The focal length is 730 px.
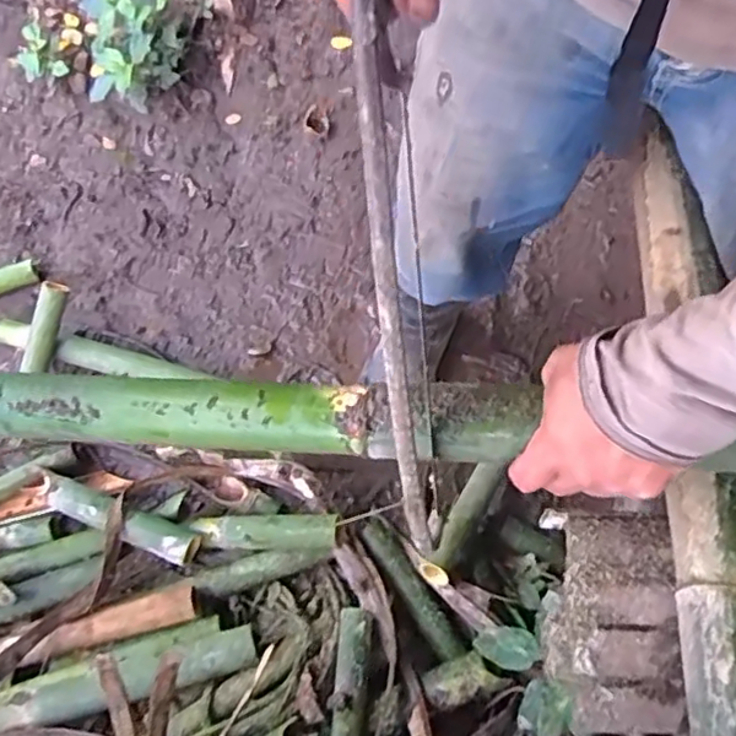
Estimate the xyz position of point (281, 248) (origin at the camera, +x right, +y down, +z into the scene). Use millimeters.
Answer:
(-146, -202, 1228)

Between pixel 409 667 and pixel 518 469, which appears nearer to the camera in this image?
pixel 518 469

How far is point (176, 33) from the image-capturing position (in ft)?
4.058

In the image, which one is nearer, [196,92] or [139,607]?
[139,607]

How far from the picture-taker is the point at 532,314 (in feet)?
3.902

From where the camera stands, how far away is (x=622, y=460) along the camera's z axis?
0.434 metres

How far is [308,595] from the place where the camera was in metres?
0.990

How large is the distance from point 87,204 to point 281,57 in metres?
0.437

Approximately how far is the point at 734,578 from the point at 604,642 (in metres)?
0.095

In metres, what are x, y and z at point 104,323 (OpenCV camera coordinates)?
(-0.418, -0.071, 1.157)

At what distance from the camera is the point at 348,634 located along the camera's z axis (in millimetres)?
905

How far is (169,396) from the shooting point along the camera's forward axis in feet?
1.746

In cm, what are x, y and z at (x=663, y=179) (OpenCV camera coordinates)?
(24.9, -15.9, 61.5)

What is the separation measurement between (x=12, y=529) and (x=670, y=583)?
2.799 ft

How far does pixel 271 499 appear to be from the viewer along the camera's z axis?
1.021 m

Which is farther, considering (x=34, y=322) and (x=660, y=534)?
(x=34, y=322)

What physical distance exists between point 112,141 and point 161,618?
0.797 metres

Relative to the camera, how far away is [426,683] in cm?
88.3

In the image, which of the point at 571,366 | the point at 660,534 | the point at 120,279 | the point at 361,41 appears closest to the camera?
the point at 361,41

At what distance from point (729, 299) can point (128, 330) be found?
0.972 meters

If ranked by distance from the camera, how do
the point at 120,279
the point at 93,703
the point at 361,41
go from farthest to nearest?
the point at 120,279, the point at 93,703, the point at 361,41

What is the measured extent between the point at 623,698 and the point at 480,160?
16.06 inches

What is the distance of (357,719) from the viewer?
847mm
